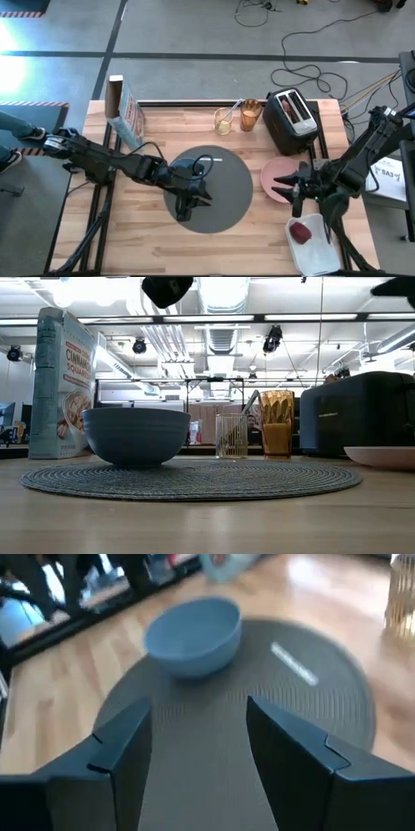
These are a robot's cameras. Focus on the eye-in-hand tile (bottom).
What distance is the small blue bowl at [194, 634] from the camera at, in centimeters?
51.3 cm

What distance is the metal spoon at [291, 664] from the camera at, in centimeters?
42.5 cm

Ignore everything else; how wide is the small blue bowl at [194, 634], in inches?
5.6 in

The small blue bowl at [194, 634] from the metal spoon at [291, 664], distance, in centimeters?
16.6 cm

